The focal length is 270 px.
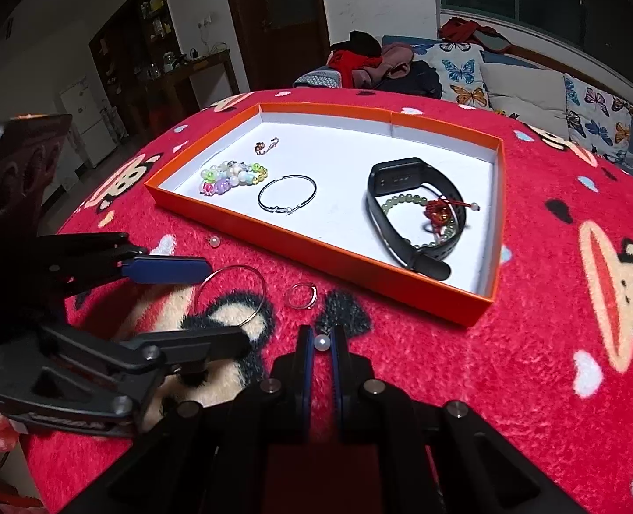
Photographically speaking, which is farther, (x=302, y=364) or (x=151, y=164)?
(x=151, y=164)

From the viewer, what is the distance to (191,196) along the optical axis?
0.800 ft

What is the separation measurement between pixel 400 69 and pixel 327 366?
61.07 inches

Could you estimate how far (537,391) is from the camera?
9.2cm

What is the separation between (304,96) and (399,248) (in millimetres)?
391

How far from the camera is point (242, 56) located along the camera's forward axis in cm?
186.8

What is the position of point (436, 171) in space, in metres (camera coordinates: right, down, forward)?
(0.088, -0.064, 0.179)

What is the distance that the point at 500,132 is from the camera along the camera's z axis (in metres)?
0.26

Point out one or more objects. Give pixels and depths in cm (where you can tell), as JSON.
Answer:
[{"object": "red plush monkey-print cloth", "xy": [542, 331], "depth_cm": 11.2}, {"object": "small ring", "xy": [302, 295]}, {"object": "large silver hoop", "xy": [231, 295]}, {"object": "pearl earring", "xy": [214, 241], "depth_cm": 19.1}, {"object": "orange tray", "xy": [323, 247], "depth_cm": 13.5}]

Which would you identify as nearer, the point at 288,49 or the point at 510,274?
the point at 510,274

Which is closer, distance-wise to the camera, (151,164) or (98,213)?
(98,213)

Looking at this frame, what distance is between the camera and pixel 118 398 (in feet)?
0.21

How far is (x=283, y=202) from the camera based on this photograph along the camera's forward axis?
20.9 centimetres

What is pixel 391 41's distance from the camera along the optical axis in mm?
1256

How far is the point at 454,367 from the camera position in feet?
0.37

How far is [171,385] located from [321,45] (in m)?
2.33

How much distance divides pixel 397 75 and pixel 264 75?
1.49 m

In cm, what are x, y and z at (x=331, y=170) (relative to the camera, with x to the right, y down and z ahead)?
(1.3, -7.6, 22.8)
